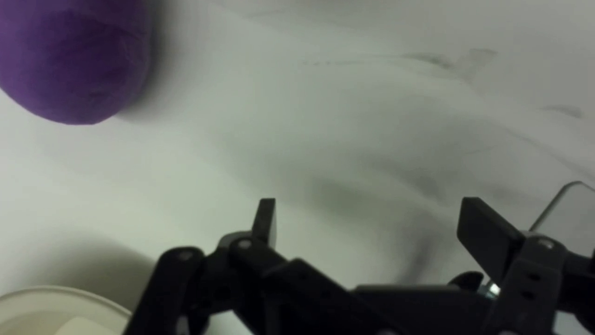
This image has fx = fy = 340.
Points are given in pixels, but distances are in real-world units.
How much is the distance from point (x=113, y=20) to point (x=429, y=248)? -> 19.2 cm.
From where this photo was taken, how far away is point (x=122, y=133)? -> 20.2 cm.
Say whether point (x=429, y=248) sits closer to the lens than point (x=153, y=311) does. -> No.
Could you estimate how far point (x=431, y=247) is from the camera? -> 19.0 cm.
How far from the camera would you say point (x=378, y=283) is? -> 19.7 cm.
